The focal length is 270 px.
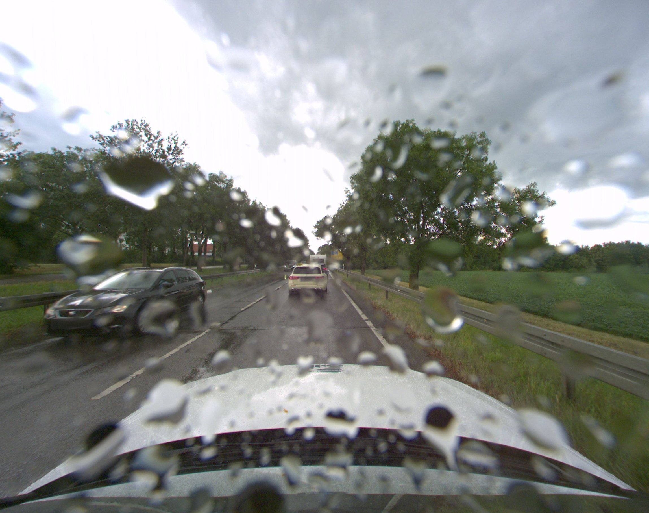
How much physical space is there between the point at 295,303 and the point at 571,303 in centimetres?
1875

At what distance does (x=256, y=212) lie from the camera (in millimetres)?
43431

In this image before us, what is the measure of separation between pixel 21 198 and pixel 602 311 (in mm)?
41903

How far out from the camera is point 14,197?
22324mm

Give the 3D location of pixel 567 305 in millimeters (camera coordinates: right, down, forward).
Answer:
(14540, 2927, 16886)

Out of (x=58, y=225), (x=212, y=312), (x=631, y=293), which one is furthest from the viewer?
(x=58, y=225)

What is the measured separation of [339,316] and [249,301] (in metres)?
4.77

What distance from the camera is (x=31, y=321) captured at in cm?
668

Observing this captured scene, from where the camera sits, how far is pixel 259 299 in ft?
37.1

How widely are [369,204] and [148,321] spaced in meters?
10.7

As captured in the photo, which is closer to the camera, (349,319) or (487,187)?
(349,319)

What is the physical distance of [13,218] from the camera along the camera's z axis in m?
21.8

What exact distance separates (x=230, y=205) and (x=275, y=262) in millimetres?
23331

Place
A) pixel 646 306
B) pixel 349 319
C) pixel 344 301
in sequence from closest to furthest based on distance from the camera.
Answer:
pixel 349 319 < pixel 344 301 < pixel 646 306

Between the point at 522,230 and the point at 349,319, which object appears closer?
the point at 349,319

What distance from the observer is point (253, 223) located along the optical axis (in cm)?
4288

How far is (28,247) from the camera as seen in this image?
23194 millimetres

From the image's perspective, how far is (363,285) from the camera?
1666cm

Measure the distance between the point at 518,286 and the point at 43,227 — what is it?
4656 cm

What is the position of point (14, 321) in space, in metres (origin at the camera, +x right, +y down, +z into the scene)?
(-8.46, 1.74, 7.18)

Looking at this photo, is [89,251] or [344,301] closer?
[344,301]

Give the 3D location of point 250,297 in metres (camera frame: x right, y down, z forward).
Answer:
(-3.29, 1.80, 11.96)

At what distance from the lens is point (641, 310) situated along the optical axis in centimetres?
1557
